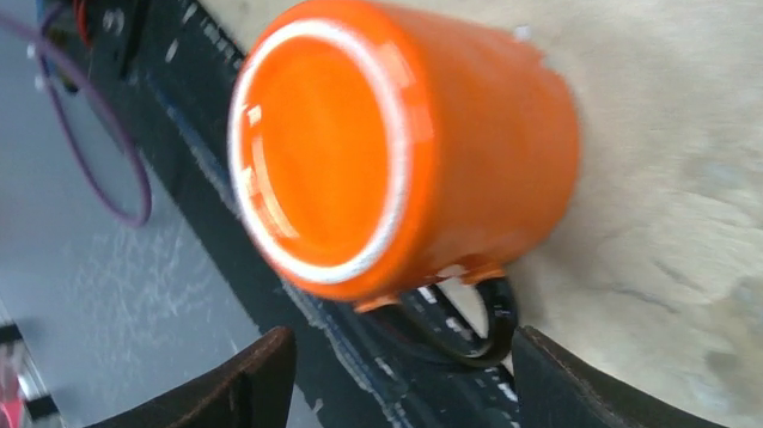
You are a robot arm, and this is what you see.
Based on this photo, does the end effector appear left of the handle?
Answer:
Yes
Measured from the handle, is the mug up or down in the camera frame?
Answer:
Up
camera-relative depth of the mug versus the handle: farther or closer?
Answer:
Closer
